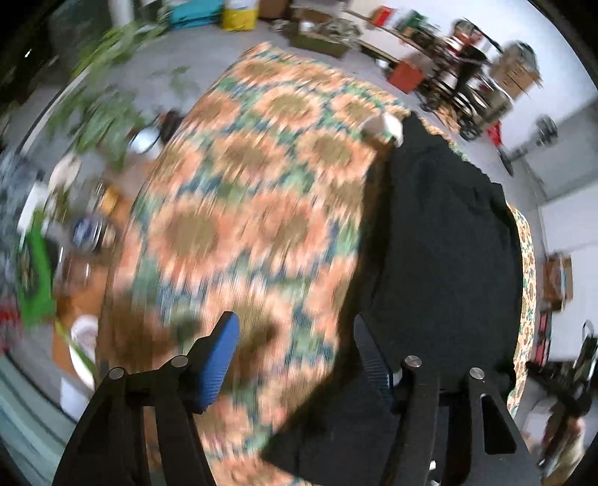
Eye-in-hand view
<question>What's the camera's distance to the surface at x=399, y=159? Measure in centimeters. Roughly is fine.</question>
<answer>23 cm</answer>
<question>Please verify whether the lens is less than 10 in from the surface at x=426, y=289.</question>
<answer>Yes</answer>
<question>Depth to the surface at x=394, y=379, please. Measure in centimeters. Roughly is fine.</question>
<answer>7 cm</answer>
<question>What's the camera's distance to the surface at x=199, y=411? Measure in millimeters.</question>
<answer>62 mm</answer>
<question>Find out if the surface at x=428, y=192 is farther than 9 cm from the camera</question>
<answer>Yes</answer>
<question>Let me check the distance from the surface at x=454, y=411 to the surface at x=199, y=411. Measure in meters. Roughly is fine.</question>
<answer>0.09 m</answer>
